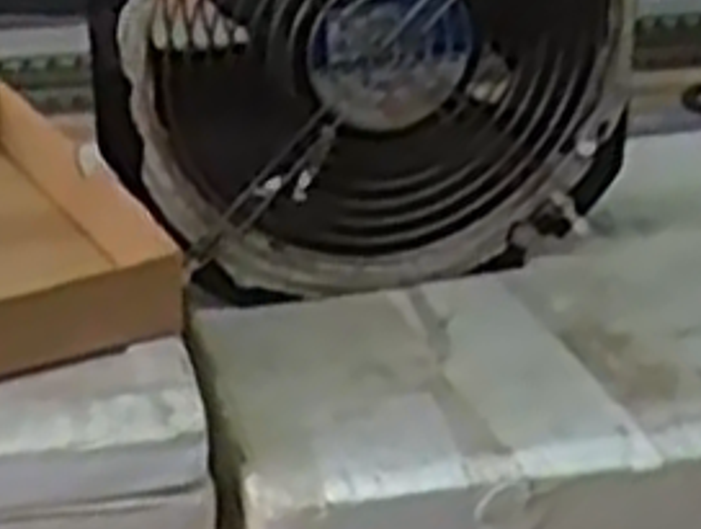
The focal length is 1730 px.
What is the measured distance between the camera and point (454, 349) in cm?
70.3

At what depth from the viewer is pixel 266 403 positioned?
0.669 metres

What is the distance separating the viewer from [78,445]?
59.8cm

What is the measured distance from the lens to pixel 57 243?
728 millimetres

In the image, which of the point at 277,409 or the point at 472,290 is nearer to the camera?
the point at 277,409

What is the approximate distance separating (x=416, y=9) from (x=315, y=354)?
146 mm

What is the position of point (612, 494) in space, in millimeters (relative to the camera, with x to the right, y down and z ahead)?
(97, 85, 649)

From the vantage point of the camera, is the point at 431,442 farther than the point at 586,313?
No

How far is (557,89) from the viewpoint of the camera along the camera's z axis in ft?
2.420

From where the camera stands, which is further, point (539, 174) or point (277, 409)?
point (539, 174)

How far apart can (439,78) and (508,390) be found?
0.136m

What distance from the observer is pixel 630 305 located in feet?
2.430

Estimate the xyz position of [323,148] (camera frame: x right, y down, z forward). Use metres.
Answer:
(-0.011, -0.048, 0.717)

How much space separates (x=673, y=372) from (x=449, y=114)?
0.140 metres

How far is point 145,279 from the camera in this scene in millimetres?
639

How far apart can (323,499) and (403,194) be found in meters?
0.164

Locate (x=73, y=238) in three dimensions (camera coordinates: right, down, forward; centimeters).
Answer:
(-11.7, -1.1, 72.6)

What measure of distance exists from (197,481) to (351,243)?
15.0cm

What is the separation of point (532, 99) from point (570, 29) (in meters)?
0.033

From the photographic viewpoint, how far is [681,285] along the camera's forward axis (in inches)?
29.48

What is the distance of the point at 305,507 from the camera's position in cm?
61.9
